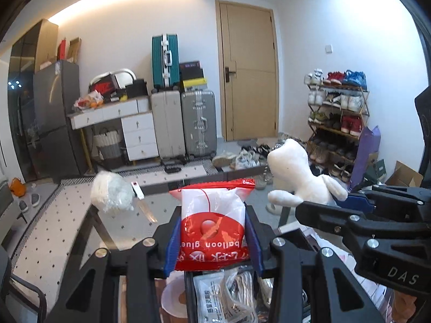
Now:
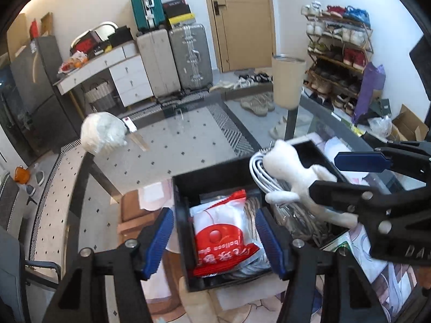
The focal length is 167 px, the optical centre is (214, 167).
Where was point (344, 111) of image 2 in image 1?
[340, 180]
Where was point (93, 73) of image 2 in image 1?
[105, 118]
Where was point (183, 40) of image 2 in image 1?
[194, 105]
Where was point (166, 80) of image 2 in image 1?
[172, 142]
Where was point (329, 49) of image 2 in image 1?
[328, 118]
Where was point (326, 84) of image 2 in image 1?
[324, 154]
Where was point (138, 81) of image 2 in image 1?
[146, 138]
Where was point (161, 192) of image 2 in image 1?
hidden
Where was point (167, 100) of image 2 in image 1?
[171, 164]
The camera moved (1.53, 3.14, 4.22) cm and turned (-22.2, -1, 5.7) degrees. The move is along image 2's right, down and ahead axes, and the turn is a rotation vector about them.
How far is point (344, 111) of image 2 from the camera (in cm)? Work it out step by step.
Same point in image 1: (340, 180)
Lens distortion: too large to triangulate
Depth by eye ≈ 109.8 cm
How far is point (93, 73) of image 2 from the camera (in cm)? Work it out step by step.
Same point in image 1: (105, 118)
Lens distortion: too large to triangulate
Depth by eye ≈ 109.0 cm
